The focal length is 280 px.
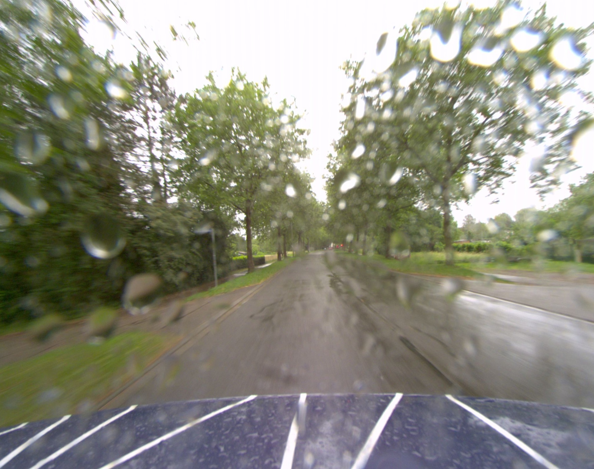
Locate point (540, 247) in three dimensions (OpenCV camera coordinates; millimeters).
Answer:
(28710, 1549, 32493)

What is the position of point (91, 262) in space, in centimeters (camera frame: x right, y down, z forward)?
(-966, 135, 1360)

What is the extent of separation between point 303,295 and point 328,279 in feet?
15.7

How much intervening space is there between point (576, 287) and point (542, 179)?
22.3 ft

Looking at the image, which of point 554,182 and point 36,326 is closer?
point 36,326

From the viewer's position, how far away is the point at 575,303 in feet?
23.6

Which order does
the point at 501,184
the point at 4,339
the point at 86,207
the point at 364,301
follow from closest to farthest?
the point at 364,301
the point at 4,339
the point at 86,207
the point at 501,184

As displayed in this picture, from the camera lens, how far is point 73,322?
12750 millimetres

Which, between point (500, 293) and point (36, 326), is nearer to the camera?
point (500, 293)

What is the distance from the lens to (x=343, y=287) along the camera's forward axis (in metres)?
11.5

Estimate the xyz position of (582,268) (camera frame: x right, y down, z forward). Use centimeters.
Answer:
(2200, 261, 2104)

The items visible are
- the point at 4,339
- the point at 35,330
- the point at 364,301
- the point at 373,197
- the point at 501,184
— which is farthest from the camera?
the point at 373,197

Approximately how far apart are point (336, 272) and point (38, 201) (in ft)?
50.7

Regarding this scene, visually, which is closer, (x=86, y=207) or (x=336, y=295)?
(x=336, y=295)

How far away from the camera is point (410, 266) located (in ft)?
58.3

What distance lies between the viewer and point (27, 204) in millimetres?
12245

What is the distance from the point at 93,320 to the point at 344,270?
582 inches

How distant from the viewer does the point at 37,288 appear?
44.9 feet

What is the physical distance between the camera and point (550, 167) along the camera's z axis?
55.6 ft

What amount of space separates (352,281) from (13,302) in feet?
50.5

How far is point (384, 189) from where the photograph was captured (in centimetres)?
2615

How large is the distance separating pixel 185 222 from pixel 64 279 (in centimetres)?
601

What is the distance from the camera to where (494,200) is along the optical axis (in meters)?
14.5
